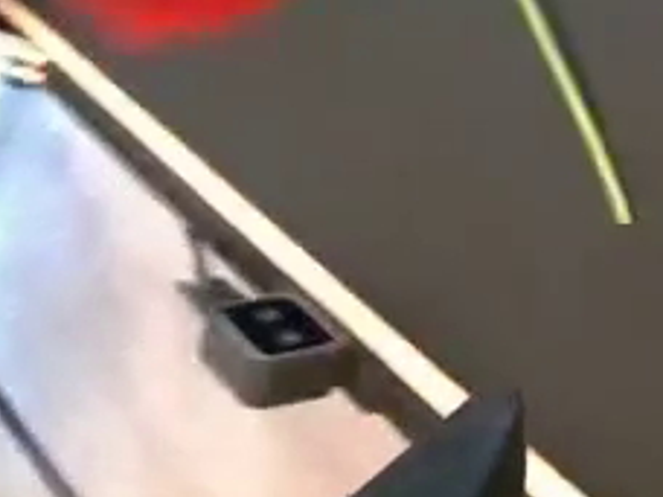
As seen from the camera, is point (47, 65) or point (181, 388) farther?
point (181, 388)

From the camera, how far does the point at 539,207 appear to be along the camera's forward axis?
0.355m

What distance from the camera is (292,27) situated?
1.537ft

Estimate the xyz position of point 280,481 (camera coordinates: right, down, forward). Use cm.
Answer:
(-8.7, 44.7, 188.7)

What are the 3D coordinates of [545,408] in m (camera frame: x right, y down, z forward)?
(0.082, 0.062, 0.356)

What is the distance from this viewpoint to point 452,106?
15.29 inches

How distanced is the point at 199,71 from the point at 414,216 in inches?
7.06

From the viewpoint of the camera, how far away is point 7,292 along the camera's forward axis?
9.199ft

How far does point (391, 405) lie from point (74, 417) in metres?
2.235

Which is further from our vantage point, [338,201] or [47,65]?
[47,65]

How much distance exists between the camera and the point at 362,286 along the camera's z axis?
43.7cm

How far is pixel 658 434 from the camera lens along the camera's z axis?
0.316m

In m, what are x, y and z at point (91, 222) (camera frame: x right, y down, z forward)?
(-0.536, -0.060, 2.419)

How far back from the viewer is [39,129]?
261.4 centimetres

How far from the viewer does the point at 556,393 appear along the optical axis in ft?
1.154

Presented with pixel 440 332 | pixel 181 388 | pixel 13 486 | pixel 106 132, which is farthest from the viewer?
pixel 13 486

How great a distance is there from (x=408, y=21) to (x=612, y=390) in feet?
0.590

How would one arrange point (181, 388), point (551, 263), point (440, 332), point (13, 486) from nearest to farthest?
1. point (551, 263)
2. point (440, 332)
3. point (181, 388)
4. point (13, 486)

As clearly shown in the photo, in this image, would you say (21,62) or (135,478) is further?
(135,478)

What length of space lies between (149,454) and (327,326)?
6.286ft

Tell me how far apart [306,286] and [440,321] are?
8.6cm

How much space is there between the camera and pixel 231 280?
0.506 metres

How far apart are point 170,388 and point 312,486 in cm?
50.0
